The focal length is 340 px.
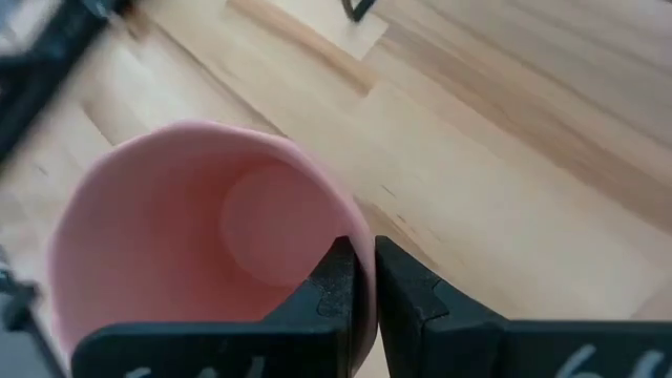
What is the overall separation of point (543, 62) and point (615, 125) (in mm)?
68

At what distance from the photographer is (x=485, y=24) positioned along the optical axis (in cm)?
27.6

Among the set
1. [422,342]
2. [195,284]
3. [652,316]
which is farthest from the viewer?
[652,316]

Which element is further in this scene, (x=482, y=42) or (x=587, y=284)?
(x=482, y=42)

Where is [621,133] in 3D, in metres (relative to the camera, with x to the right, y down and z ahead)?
(0.200, -0.040, 0.233)

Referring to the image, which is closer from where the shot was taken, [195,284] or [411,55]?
[195,284]

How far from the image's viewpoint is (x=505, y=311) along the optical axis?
0.23 m

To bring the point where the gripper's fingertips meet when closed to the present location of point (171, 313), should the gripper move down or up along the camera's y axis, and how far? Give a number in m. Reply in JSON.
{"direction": "down", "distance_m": 0.029}

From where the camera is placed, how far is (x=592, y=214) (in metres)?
0.23

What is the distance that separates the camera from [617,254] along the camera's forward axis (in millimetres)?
221

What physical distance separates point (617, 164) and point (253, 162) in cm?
24.5

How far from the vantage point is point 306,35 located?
0.33 metres

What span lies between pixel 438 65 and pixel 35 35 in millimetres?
486

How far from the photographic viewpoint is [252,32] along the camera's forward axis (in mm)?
350

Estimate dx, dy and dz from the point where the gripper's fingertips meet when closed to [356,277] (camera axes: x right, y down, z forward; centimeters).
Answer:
(-0.5, 0.3, -2.4)

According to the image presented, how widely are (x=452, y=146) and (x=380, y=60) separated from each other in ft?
0.33

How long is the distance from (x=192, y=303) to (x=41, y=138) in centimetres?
44.0

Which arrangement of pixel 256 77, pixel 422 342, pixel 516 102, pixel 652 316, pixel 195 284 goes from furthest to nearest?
1. pixel 256 77
2. pixel 516 102
3. pixel 652 316
4. pixel 195 284
5. pixel 422 342

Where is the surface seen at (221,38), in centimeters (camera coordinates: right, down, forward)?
(-12.0, -16.4, 36.1)

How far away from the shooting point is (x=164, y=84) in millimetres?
375

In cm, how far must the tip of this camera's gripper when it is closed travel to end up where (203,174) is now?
7.3

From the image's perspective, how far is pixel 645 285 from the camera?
0.21m

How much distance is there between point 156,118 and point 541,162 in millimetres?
372

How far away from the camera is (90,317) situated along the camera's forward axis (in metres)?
0.11

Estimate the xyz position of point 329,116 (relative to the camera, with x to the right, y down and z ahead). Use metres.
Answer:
(-0.004, -0.068, 0.305)

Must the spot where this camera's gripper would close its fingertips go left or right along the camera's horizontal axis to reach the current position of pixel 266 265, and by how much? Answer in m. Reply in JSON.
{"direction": "left", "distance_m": 0.042}

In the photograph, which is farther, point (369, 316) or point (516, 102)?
point (516, 102)
